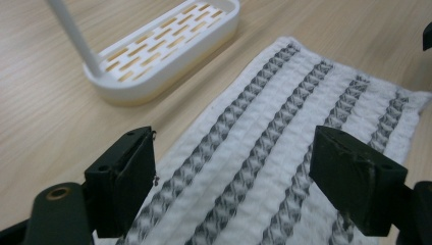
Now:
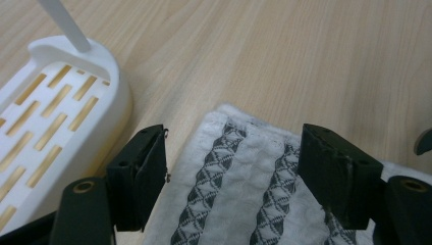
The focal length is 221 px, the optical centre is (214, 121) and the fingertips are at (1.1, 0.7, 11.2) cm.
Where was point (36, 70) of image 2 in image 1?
[192, 3]
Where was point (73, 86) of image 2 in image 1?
[211, 12]
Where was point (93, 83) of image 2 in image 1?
[220, 13]
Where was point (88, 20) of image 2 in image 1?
out of view
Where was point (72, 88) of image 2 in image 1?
[210, 13]
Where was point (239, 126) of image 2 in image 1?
[296, 47]
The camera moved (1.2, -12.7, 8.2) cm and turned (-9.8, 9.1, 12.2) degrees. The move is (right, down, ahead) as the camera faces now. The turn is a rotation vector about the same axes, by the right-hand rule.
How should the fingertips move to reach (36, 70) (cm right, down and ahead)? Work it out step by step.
Same point in image 1: (192, 3)
Lens distortion: small
With the camera's turn undone = (192, 3) rotated by (9.8, -9.1, -12.2) degrees = (118, -44)
Parallax in y = -44 − 70 = -114 px
Pixels from centre = -44 − 121 = -165 px
Depth = (focal length × move down − pixels from centre × move ahead) ÷ parallax = (221 × (-12.7) − (-165) × 8.2) ÷ (-114) = (-2806.7 − (-1353)) ÷ (-114) = -1453.7 ÷ (-114) = 12.8 cm
Right of the camera ≈ -10.5 cm
Down from the camera ≈ -3.0 cm
From the fingertips = (right, down, depth) − fingertips = (-10.5, -3.0, 12.8) − (1.1, 0.7, 11.2) = (-11.6, -3.7, 1.6) cm
Would the fingertips close on that exact spot? no
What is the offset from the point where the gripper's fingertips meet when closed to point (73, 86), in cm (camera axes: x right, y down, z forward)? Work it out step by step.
Same point in image 1: (211, 12)
Lens distortion: small
With the camera's turn undone = (211, 12) rotated by (9.8, -9.1, -12.2) degrees = (143, -36)
Parallax in y = -36 − 86 = -122 px
Pixels from centre = -36 − 121 = -157 px
Depth = (focal length × move down − pixels from centre × move ahead) ÷ parallax = (221 × (-12.7) − (-157) × 8.2) ÷ (-122) = (-2806.7 − (-1287.4)) ÷ (-122) = -1519.3 ÷ (-122) = 12.5 cm
Right of the camera = (x − centre x) × depth ÷ focal length = (73 − 214) × 12.5 ÷ 221 = -8.0 cm
Down from the camera = (y − centre y) × depth ÷ focal length = (86 − 121) × 12.5 ÷ 221 = -2.0 cm
From the fingertips = (right, down, depth) − fingertips = (-8.0, -2.0, 12.5) − (1.1, 0.7, 11.2) = (-9.1, -2.7, 1.3) cm
Would the fingertips close on that exact spot? no
